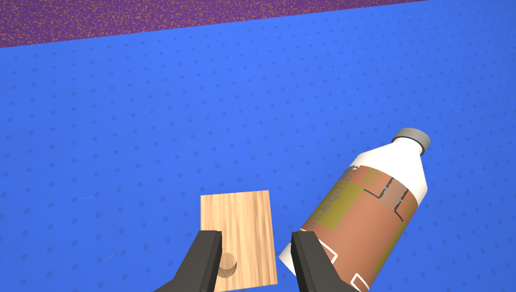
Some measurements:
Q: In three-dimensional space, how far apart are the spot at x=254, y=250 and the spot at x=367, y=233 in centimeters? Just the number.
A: 8.6
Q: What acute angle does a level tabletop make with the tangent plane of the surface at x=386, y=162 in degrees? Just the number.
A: 36
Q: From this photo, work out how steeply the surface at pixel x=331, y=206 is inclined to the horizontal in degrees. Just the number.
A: 63
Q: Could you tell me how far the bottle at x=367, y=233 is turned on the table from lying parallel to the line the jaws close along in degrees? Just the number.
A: 47
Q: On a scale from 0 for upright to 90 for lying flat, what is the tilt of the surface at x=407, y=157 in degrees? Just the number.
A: 59
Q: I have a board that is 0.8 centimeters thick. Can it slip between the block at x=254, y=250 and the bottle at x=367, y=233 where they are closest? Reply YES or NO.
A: NO.
